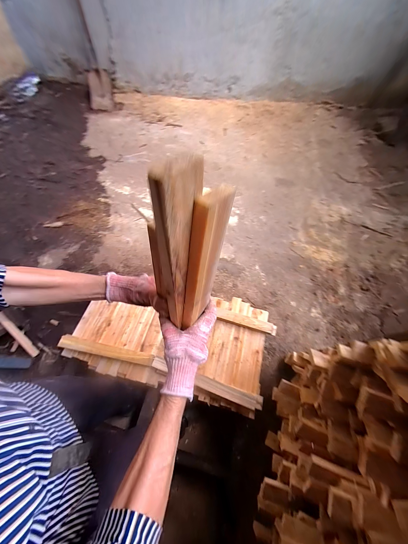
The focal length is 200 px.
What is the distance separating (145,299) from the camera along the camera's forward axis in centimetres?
37.1

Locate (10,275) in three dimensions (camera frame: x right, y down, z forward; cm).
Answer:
(-30.2, 0.5, 31.1)

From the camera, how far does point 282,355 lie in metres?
1.198

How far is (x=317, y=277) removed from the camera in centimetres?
140.9

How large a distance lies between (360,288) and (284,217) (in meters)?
0.744

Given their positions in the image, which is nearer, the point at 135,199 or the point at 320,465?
the point at 320,465

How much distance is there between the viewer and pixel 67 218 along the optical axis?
65.60 inches

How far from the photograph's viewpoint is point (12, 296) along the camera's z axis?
1.070 feet

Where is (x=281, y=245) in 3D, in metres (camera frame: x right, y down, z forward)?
(0.592, -0.199, 1.524)

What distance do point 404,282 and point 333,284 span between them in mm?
533

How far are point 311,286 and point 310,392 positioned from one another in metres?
0.760

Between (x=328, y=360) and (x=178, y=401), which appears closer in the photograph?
(x=178, y=401)

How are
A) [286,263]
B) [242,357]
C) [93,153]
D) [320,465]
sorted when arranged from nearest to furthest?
[320,465]
[242,357]
[286,263]
[93,153]

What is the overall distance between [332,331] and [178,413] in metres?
1.318

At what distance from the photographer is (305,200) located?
1.701 m

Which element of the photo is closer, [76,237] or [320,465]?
[320,465]

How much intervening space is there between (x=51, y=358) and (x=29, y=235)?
1066mm

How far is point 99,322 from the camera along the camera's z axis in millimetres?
1095

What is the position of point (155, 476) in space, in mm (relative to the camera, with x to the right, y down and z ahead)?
(-62, 261, 255)

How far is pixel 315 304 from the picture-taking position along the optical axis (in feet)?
4.332

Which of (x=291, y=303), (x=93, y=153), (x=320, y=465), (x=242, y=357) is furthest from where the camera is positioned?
(x=93, y=153)

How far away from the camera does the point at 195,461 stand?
3.024 feet

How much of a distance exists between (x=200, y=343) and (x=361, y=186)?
2262 mm
